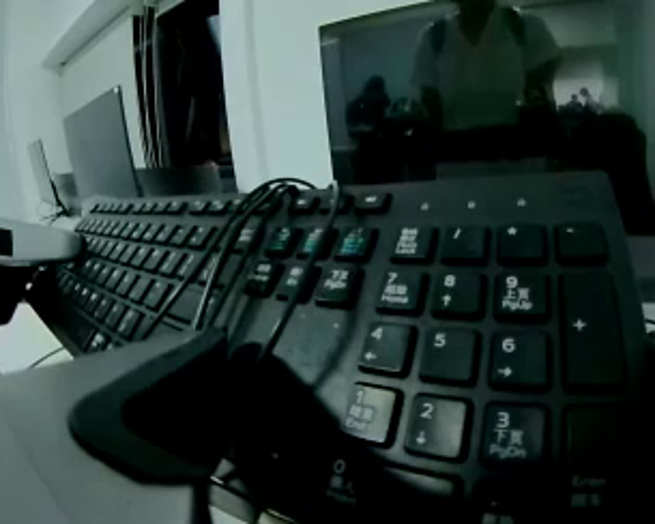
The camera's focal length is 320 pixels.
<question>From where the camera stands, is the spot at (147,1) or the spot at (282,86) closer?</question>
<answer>spot at (282,86)</answer>
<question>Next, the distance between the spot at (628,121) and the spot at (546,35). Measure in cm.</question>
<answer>13.2</answer>
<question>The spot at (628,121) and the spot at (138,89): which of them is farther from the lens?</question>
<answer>spot at (138,89)</answer>
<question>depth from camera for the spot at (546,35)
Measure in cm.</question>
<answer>22.8</answer>
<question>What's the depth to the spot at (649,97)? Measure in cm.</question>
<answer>19.1</answer>
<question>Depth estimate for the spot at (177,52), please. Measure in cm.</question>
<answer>129.1</answer>
